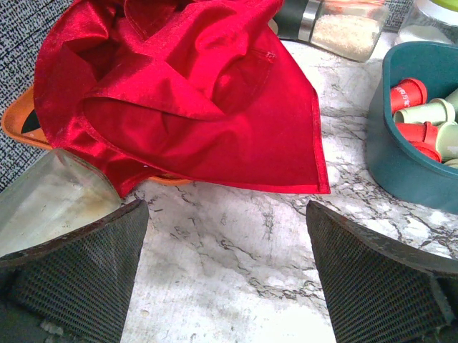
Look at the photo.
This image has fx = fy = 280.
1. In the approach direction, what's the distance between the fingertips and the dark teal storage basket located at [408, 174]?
5.1 centimeters
